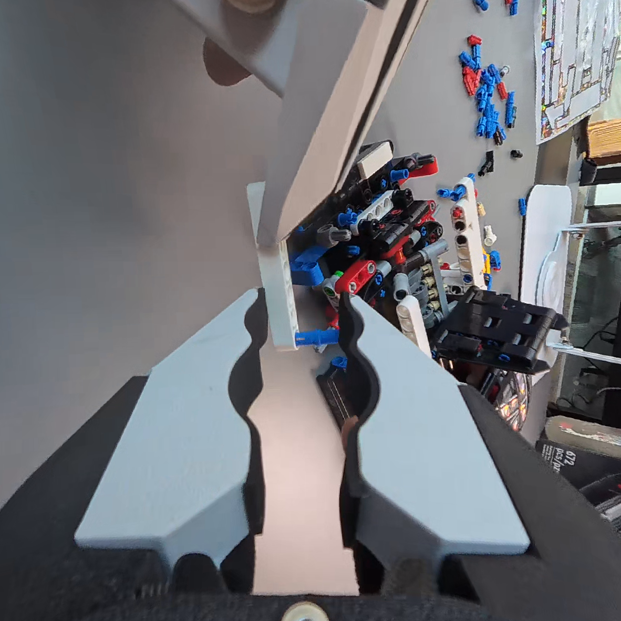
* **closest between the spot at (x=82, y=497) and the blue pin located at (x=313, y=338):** the spot at (x=82, y=497)
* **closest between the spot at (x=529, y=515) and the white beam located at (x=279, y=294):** the spot at (x=529, y=515)
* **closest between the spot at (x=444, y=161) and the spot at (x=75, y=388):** the spot at (x=75, y=388)
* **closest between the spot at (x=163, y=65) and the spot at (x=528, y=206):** the spot at (x=163, y=65)
